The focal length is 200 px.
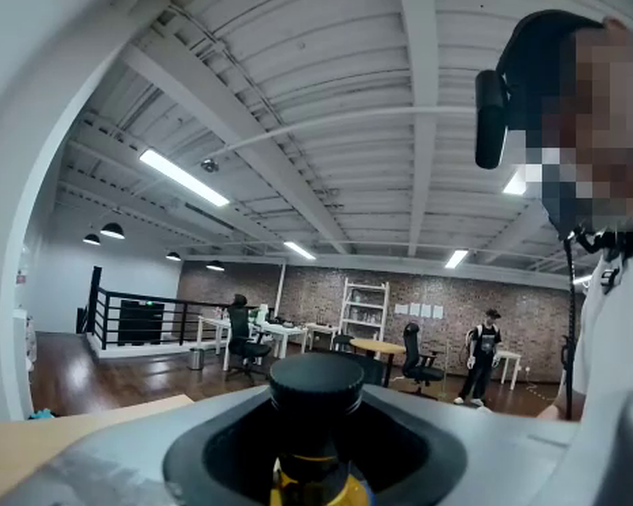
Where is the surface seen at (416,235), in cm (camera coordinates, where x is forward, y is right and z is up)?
(335.1, 169.4, 32.6)

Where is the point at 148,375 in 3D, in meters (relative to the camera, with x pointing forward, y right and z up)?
(1.823, -2.110, -1.480)

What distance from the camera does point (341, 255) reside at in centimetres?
536.5

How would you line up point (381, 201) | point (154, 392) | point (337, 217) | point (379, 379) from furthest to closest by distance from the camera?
point (337, 217)
point (381, 201)
point (154, 392)
point (379, 379)

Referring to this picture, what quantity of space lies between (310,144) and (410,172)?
4.109 ft

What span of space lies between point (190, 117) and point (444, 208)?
11.579 ft

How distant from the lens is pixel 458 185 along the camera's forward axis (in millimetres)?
2348

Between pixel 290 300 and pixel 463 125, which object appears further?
pixel 290 300

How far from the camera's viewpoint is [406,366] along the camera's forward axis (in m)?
2.57

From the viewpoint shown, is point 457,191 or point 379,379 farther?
point 457,191

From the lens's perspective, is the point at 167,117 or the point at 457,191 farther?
the point at 457,191

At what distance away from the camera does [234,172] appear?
9.213 ft

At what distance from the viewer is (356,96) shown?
1560 millimetres

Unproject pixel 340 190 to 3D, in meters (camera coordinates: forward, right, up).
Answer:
(3.048, 0.356, 0.937)

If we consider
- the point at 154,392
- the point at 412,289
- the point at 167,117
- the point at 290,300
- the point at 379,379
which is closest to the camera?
the point at 379,379

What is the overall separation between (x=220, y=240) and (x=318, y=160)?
361.1 cm

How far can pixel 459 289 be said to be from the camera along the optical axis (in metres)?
4.27

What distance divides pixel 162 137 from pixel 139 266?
4094 millimetres

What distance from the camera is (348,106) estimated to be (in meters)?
1.67

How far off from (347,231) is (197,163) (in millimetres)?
3255

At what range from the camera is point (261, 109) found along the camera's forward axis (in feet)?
5.78

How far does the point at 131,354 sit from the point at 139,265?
3253mm

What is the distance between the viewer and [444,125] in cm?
161.4
